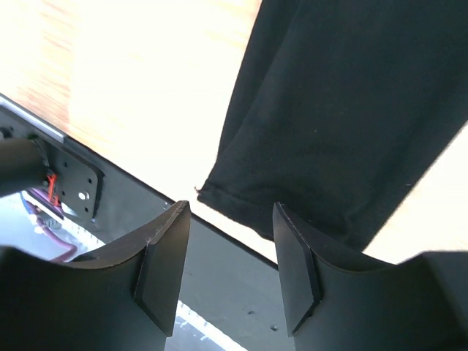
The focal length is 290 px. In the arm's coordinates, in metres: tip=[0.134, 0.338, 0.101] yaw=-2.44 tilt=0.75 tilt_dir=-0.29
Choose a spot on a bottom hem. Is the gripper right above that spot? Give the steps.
Bottom hem: at (252, 210)
Going straight down, the gripper lands at: (279, 174)
Offset right in the image ≈ -0.025 m
Offset up in the image ≈ -0.037 m
Image right, in the arm's axes = (cos(yaw), sin(yaw)) = (cos(-2.44), sin(-2.44)) = (-0.764, -0.645)
Image up, in the arm's axes = (-sin(yaw), cos(yaw)) = (0.645, -0.764)
Move = offset right × image right + offset up × image up = -0.025 × (-0.764, -0.645) + (-0.037) × (0.645, -0.764) = (-0.005, 0.044) m
Goal = tip + move = (0.134, 0.338) + (-0.005, 0.044) = (0.129, 0.382) m
Distance to move = √((-0.005)² + 0.044²) = 0.044 m
Lined up (within 0.02 m)? 0.044 ≥ 0.02, so no
